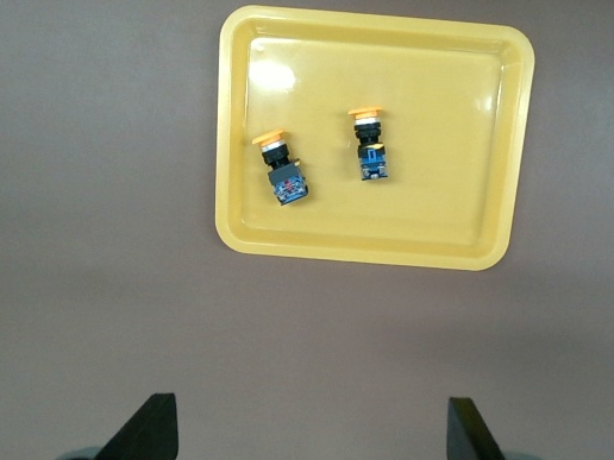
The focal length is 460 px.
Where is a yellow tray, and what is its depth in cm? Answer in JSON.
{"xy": [238, 131], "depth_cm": 51.7}
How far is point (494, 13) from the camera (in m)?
0.50
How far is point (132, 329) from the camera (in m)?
0.57
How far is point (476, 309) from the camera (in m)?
0.56
